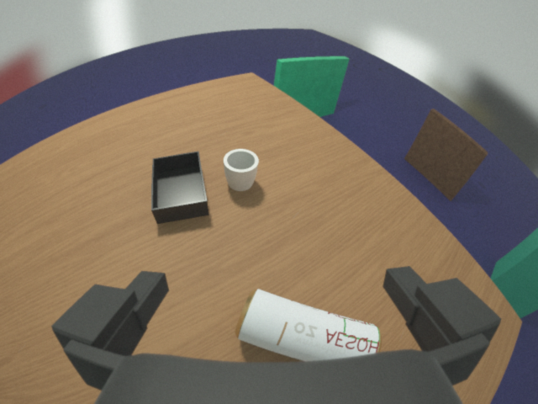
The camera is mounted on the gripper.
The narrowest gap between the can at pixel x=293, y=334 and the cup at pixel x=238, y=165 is 5.9 in.
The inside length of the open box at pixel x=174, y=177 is 3.7 in.
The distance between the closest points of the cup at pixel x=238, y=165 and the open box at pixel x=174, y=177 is 1.2 in.
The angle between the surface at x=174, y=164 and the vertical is 0 deg.
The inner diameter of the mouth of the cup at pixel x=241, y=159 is 1.5 in.
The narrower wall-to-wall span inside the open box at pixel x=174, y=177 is 2.6 in.
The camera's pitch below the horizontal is 50 deg.
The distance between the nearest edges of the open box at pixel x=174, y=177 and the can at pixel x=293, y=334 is 4.9 in.
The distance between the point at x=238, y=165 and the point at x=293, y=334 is 9.8 in.
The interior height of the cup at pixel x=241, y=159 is 1.6 in.
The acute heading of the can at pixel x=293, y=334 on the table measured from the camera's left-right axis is 19 deg.
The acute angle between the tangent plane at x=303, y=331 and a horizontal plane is 10 deg.
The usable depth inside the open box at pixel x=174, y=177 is 1.1 in.
